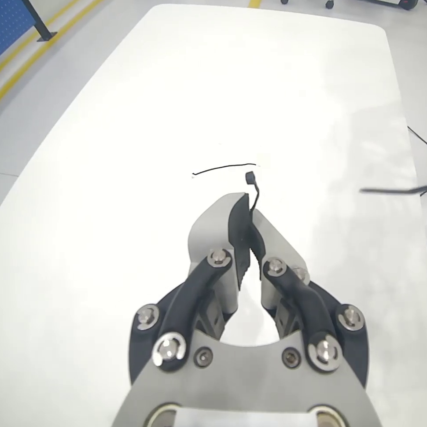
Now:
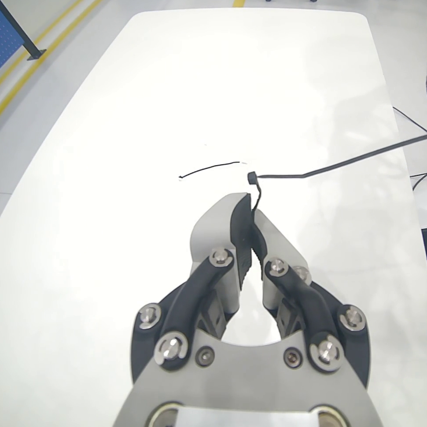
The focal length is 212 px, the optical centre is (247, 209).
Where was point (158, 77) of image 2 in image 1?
[174, 71]
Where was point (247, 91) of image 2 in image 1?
[263, 93]
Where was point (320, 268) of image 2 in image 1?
[326, 276]
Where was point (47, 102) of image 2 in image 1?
[54, 85]
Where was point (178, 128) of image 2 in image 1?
[192, 124]
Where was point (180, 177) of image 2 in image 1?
[193, 174]
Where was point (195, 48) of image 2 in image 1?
[213, 45]
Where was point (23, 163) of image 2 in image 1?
[26, 145]
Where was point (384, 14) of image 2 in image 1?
[398, 28]
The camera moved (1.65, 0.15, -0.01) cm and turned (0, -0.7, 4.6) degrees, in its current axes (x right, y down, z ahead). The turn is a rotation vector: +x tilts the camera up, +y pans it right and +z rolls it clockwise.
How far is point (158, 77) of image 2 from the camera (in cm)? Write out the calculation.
Same point in image 1: (174, 71)
Lens distortion: too large to triangulate
Estimated depth ~ 39.8 cm
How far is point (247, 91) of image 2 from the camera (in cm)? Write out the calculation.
Same point in image 1: (263, 93)
Lens distortion: small
With the camera's turn undone = (263, 93) rotated by (0, 0.7, -4.6) degrees = (256, 92)
Parallax in x = 256 - 247 = 9 px, too small to triangulate
Estimated depth ~ 36.9 cm
